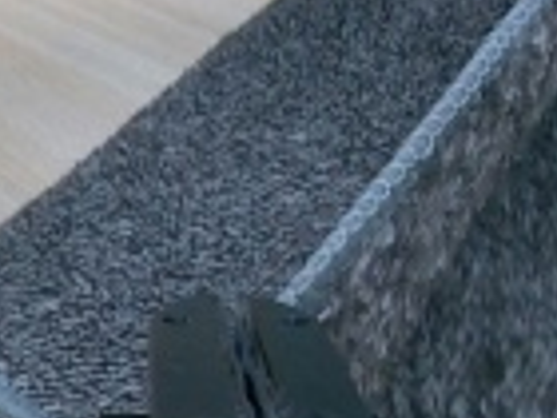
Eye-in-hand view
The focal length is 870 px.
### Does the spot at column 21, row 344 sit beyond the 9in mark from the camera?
no

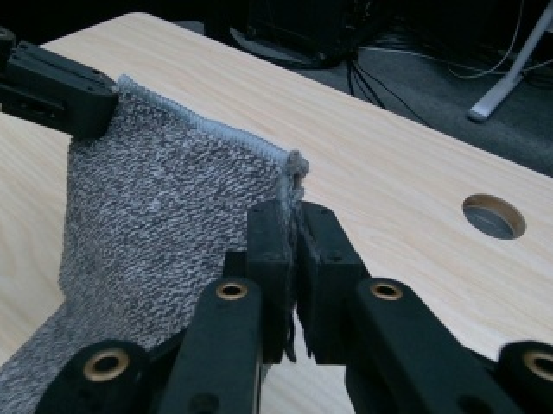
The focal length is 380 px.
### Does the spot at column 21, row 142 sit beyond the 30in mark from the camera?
no

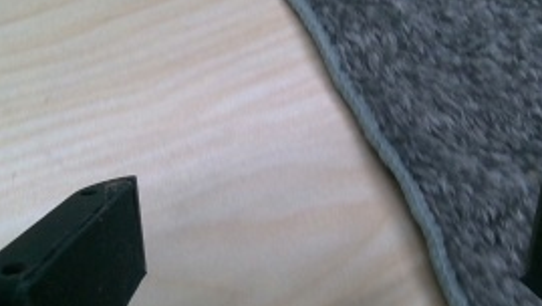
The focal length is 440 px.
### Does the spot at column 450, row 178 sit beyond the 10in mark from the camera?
no

